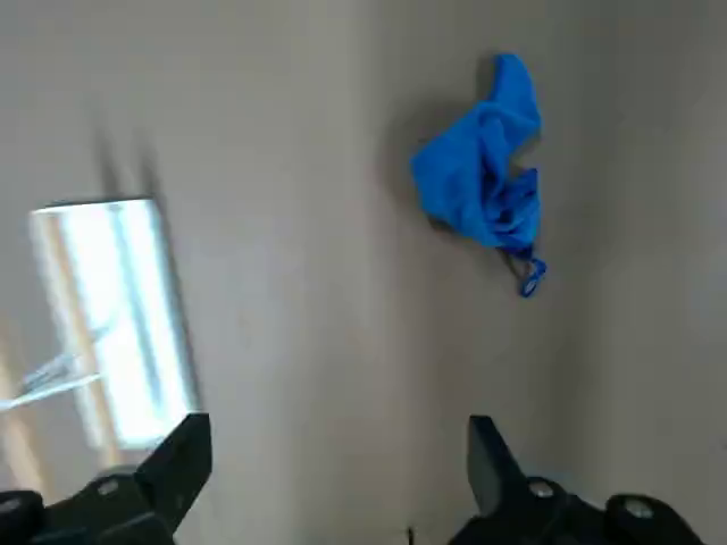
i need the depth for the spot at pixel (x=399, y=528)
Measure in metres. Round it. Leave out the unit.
0.48
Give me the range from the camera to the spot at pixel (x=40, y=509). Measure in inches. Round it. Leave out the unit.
4
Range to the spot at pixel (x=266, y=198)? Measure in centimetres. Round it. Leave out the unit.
39
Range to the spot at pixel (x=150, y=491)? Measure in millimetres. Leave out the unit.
105
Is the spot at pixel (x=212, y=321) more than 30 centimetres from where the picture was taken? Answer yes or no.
Yes
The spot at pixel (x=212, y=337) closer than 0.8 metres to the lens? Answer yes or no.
Yes
